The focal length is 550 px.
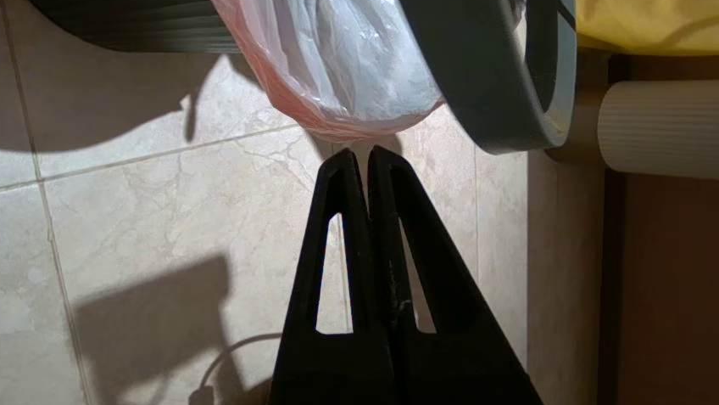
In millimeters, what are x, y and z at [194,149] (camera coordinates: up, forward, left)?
(46, 472, 146)

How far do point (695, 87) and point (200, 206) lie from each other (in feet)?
2.480

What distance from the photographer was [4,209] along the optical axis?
361 mm

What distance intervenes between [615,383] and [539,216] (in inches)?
21.54

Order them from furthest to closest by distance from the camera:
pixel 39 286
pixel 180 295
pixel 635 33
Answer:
pixel 635 33 → pixel 180 295 → pixel 39 286

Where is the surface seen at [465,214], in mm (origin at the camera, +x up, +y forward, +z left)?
(-17, 827, -153)

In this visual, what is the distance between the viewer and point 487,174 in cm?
86.0

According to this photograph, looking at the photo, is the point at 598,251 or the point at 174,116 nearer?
the point at 174,116

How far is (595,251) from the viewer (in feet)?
4.057

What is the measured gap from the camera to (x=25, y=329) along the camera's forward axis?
38.2cm

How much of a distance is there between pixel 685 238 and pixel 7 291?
3.902 ft

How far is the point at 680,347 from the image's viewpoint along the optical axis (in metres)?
1.199

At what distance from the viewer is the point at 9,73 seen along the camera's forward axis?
355 millimetres

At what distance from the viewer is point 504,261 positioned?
0.933 meters

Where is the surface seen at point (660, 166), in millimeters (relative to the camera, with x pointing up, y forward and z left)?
(56, 884, -460)

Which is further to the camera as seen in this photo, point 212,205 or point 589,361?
point 589,361

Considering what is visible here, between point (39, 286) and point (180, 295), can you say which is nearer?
point (39, 286)

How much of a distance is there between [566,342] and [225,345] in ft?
2.831

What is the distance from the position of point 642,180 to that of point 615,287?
0.803 ft

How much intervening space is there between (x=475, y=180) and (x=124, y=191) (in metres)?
0.541

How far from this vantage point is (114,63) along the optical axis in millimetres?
408

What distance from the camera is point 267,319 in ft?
1.836

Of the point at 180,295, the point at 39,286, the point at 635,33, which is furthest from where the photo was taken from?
the point at 635,33
